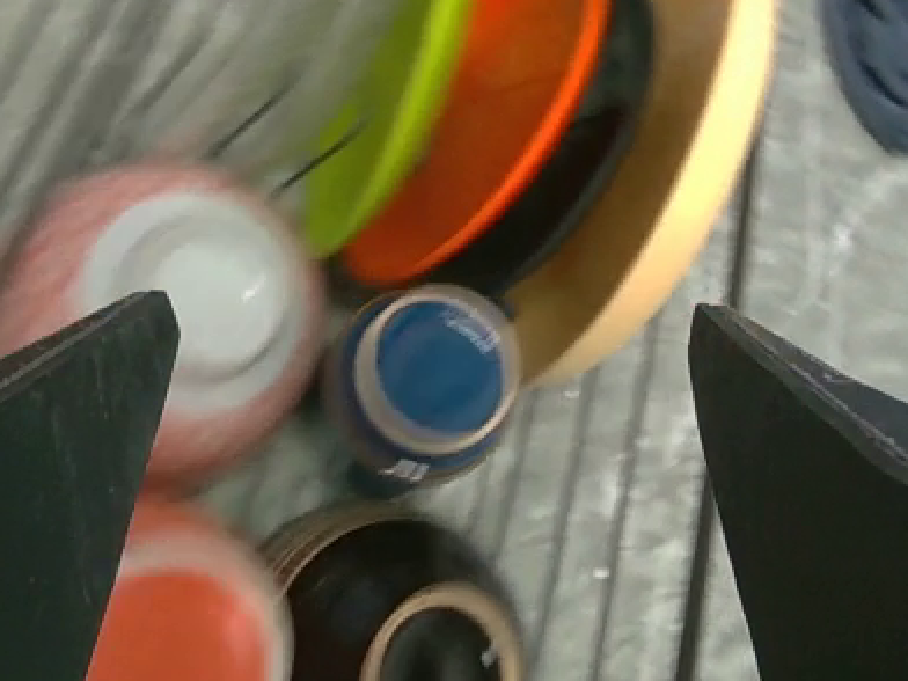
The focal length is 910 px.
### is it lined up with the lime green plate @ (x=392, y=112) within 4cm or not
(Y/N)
N

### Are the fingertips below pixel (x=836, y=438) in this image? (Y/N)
N

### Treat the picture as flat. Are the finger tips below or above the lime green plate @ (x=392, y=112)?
below

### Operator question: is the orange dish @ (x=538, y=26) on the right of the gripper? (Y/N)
Y

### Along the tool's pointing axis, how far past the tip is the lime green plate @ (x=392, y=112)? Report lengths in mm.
124mm

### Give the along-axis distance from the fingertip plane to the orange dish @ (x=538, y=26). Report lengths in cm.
18.8cm

